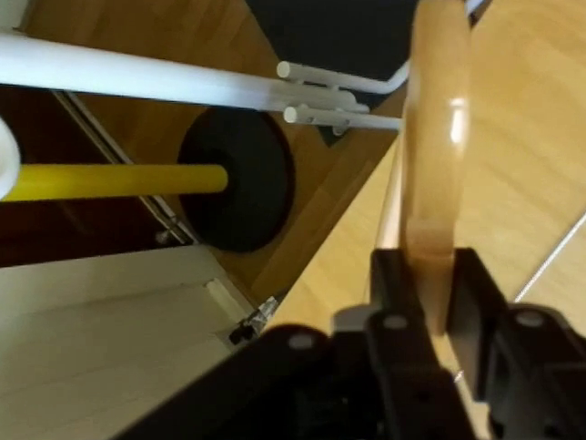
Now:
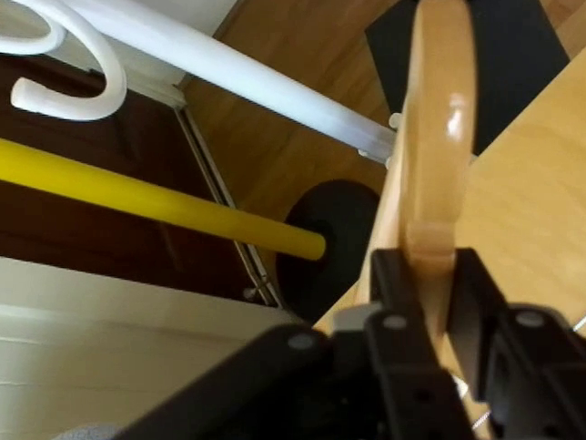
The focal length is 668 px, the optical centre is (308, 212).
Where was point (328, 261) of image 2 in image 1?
[234, 192]
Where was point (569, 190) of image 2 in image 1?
[488, 168]
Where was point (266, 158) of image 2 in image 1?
hidden
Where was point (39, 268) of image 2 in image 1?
out of view
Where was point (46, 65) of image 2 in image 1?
out of view
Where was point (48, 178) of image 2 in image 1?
out of view
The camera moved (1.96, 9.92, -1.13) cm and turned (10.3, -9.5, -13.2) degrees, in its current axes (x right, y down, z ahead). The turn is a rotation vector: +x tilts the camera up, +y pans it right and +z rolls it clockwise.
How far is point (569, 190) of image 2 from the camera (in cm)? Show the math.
In image 1: (488, 168)
Lens distortion: small
With the camera's turn undone = (488, 168) rotated by (-10.3, 9.5, 13.2) degrees = (607, 348)
Shift in y = 348 - 190 = 158 px
Pixels from centre = 348 - 212 = 136 px
Depth = (focal length * move down - pixels from centre * move ahead) / shift = (668 * 9.92 - 136 * (-1.13)) / 158 = (6626.56 - (-153.68)) / 158 = 6780.24 / 158 = 42.9 cm
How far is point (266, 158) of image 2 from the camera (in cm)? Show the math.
In image 1: hidden, so can't triangulate
Estimated depth: about 188.1 cm
